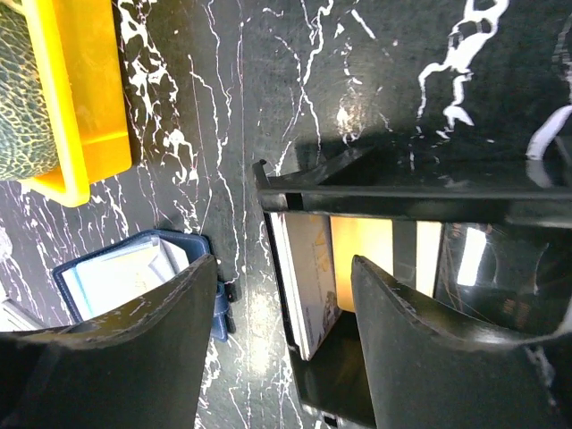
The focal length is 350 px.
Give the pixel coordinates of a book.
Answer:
(308, 278)

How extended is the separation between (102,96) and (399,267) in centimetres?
23.9

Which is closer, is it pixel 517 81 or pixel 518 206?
pixel 518 206

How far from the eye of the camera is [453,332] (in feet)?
0.23

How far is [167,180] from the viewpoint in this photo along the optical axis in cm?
28.7

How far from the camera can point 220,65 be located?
218 mm

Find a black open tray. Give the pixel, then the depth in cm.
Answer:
(393, 191), 11.0 cm

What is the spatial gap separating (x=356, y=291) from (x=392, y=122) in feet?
0.29

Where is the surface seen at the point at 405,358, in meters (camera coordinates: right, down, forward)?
(0.027, 0.033, 0.082)

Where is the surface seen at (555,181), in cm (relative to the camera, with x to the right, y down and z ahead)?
(8.3, -1.1, 10.8)

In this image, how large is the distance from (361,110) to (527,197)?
109 millimetres

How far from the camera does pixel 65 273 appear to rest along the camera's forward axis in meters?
0.28

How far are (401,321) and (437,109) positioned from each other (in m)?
0.12

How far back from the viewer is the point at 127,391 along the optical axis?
6.5 centimetres

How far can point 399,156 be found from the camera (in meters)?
0.18

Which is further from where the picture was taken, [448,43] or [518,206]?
[448,43]

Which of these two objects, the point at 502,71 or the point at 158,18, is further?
the point at 158,18

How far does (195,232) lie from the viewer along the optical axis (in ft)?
0.96

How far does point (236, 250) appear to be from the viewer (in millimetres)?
274
